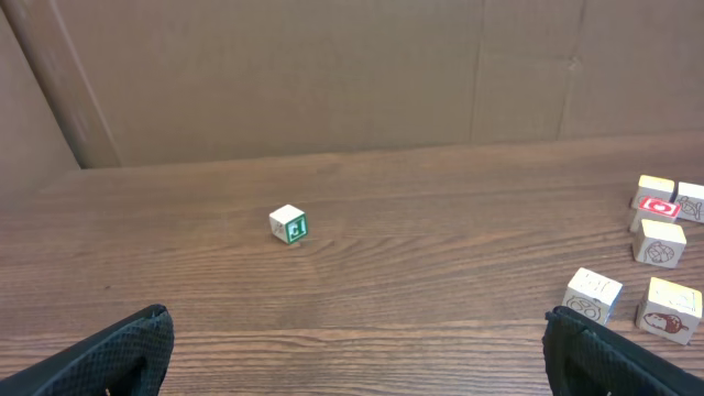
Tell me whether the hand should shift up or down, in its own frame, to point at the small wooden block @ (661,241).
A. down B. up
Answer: A.
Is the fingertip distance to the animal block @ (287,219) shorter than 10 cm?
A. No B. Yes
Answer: A.
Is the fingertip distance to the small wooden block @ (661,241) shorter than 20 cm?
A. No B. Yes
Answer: A.
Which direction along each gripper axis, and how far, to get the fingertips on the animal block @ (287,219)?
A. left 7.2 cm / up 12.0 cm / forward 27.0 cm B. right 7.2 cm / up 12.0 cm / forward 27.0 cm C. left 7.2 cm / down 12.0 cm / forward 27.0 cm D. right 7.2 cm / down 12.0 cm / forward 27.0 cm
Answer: C.
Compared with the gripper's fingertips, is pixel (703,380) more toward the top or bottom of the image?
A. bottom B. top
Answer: A.
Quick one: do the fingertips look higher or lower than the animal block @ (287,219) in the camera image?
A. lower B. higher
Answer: A.
